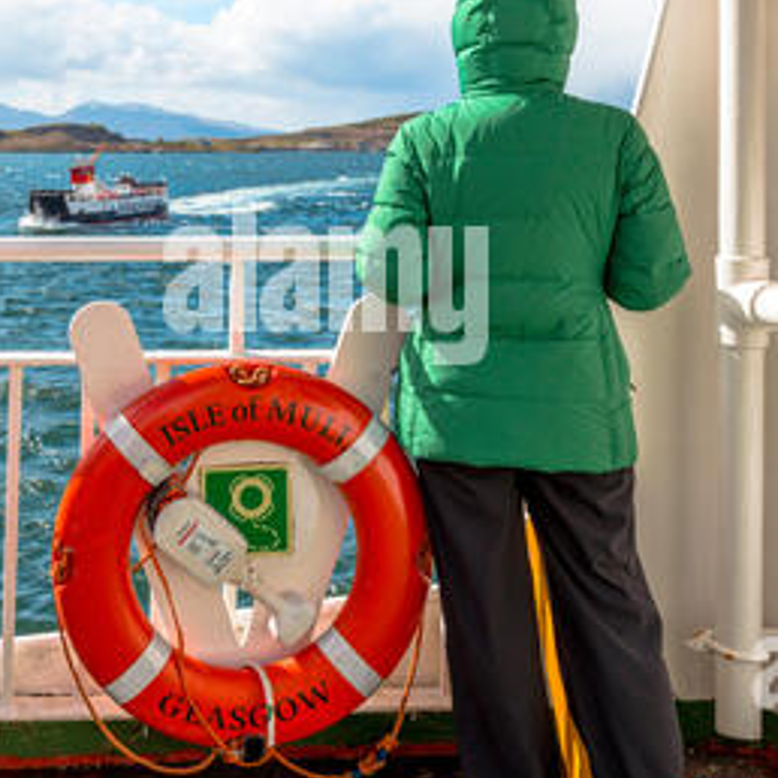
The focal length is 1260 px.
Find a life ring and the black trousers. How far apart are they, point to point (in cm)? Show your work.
Life ring: at (152, 462), depth ~ 233.1 cm
Black trousers: at (586, 667), depth ~ 217.8 cm
Gap in the image plane ~ 84.5 cm
Depth gap = 233.1 - 217.8 = 15.3 cm
Distance = sqrt(gap in the image plane**2 + depth gap**2) = sqrt(84.5**2 + 15.3**2) = 85.9 cm
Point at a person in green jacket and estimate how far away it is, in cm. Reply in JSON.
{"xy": [541, 426], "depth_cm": 213.2}
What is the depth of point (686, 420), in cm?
271.2
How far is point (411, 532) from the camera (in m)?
2.388
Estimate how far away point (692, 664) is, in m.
2.738
